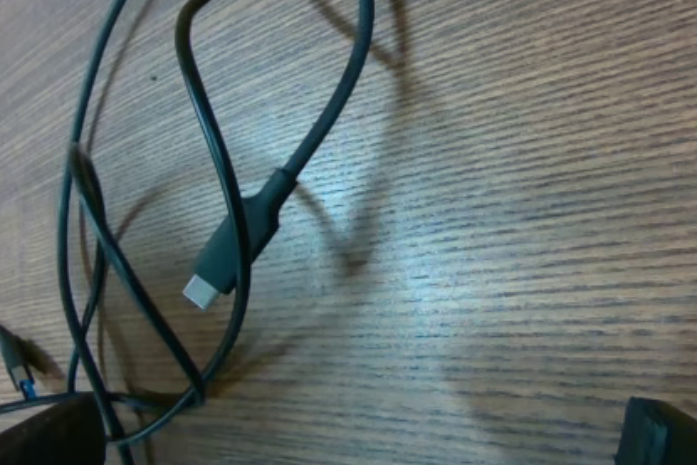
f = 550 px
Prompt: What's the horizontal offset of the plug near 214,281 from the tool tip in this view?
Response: left: 4.3 cm

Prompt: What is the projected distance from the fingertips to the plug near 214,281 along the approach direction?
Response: roughly 5.5 cm

